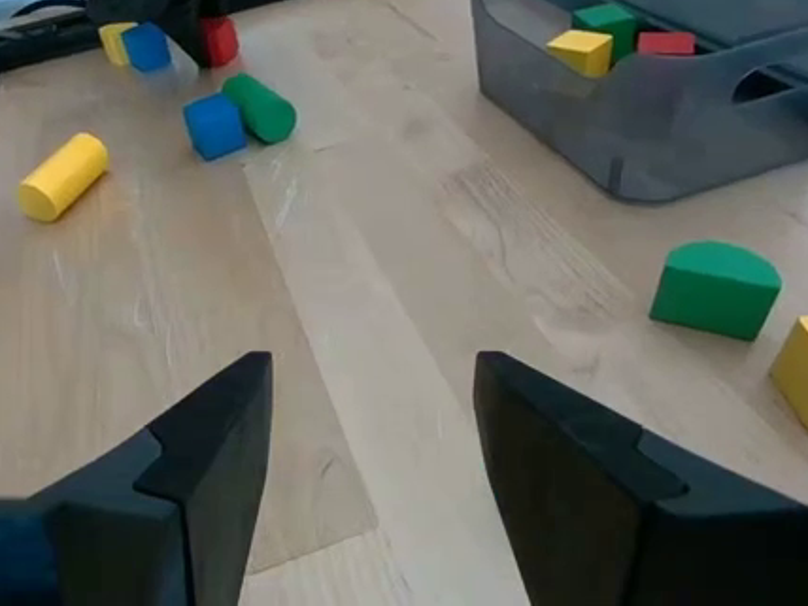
If a tool sweeps the green block @ (718, 286) rightward in the camera image, does the green block @ (718, 286) get closer to the blue cube @ (210, 114)? no
If motion from the green block @ (718, 286)'s position to the blue cube @ (210, 114)'s position continued one more equal step, would it end up to the right or left of the blue cube @ (210, 114)? left
Using a heat-style depth colormap where near is light and far is dark, would the green block @ (718, 286) or the blue cube @ (210, 114) be the darker patch? Answer the green block @ (718, 286) or the blue cube @ (210, 114). the blue cube
Measuring sideways from the green cylinder @ (269, 114), which edge of the frame, left or right, could a ruler reach only in the longest distance? right
For an observer way out past the green block @ (718, 286) and the green cylinder @ (269, 114), facing the camera, which would be the background object, the green block @ (718, 286) or the green cylinder @ (269, 114)? the green block
